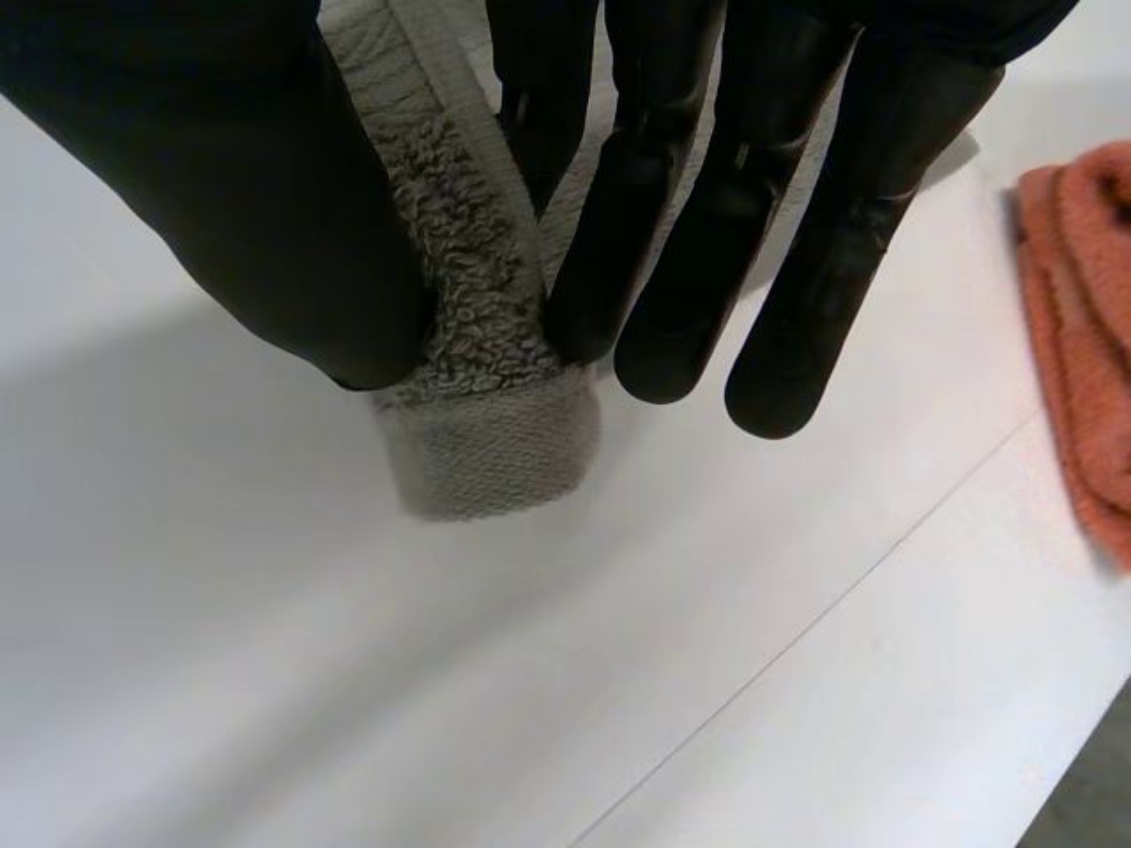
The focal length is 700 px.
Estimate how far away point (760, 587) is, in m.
0.235
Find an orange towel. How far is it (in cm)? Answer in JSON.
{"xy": [1073, 221], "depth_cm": 28.9}
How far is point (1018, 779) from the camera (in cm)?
27.8
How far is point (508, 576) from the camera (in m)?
0.197
